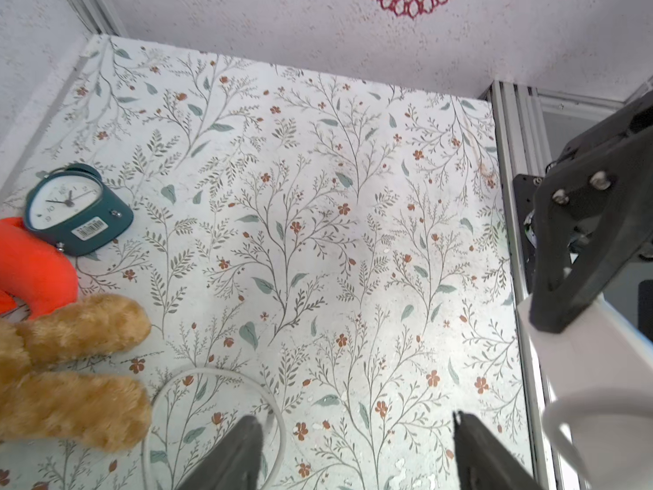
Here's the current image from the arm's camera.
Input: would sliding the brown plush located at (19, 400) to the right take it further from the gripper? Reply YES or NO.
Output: NO
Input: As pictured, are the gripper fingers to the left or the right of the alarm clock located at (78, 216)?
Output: right
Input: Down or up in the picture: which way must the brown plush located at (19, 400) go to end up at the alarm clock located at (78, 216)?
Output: up
